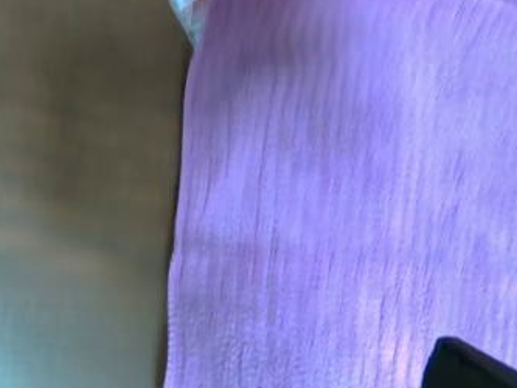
Operator: Please report the distance between the fingertips and the purple cloth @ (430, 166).
a: 15 inches
b: 8 inches
Robot: b
